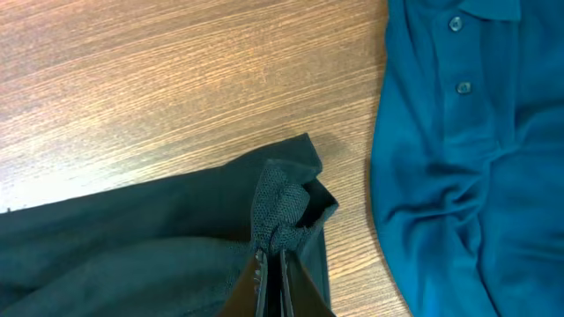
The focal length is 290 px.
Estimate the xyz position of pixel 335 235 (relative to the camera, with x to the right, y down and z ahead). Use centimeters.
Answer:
(4.9, 6.8, 24.8)

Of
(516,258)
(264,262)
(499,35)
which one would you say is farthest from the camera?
(499,35)

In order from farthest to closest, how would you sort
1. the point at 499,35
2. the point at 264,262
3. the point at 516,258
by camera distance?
the point at 499,35 > the point at 516,258 > the point at 264,262

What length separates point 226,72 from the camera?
277 millimetres

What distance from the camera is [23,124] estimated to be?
11.02 inches

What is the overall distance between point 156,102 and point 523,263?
1.119 ft

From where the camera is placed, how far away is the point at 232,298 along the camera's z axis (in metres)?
0.061

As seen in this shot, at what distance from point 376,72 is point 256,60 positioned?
0.115 metres

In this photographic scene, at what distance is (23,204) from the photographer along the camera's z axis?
26.7cm

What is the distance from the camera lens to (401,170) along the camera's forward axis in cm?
24.0

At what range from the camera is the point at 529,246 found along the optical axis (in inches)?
8.64

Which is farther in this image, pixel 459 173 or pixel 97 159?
pixel 97 159

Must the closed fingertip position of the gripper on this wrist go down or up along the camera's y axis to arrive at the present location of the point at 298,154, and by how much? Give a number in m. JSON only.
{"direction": "up", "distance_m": 0.038}

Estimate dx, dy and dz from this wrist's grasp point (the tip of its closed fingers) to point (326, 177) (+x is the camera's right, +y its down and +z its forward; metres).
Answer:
(0.042, -0.017, 0.161)

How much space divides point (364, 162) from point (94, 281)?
25.2 centimetres

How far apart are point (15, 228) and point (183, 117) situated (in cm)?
18.1

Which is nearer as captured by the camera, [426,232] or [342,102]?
[426,232]

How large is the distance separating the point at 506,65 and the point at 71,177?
40.2 centimetres

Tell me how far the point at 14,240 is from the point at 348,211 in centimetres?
29.8

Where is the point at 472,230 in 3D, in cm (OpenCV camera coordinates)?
(15.0, 5.6, 22.0)

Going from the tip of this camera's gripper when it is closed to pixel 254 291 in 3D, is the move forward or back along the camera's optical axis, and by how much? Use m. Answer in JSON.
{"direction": "back", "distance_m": 0.031}

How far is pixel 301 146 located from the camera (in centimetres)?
25.7

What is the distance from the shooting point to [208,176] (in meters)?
0.257

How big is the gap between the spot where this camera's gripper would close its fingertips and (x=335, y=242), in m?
0.164

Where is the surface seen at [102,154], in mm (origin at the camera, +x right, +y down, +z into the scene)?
(-168, -3, 271)

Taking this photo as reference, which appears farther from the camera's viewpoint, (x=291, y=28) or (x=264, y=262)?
(x=291, y=28)

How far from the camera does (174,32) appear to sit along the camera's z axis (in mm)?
287
